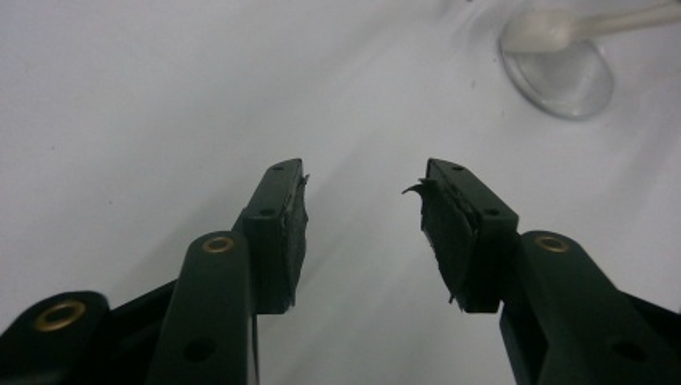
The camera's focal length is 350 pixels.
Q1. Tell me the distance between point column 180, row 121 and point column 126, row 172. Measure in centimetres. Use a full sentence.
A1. Going straight from point column 180, row 121 to point column 126, row 172 covers 3.3 cm.

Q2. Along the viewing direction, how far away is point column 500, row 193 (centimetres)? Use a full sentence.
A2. The distance between the lens and point column 500, row 193 is 17.9 cm.

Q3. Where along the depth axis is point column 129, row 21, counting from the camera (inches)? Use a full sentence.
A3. From the lens, point column 129, row 21 is about 6.7 in away.

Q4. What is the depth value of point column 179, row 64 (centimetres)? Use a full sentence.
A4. Point column 179, row 64 has a depth from the camera of 16.8 cm.

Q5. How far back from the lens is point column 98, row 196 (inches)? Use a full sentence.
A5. Relative to the camera, point column 98, row 196 sits at a depth of 5.7 in.

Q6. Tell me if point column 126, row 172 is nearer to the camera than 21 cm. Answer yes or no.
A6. yes

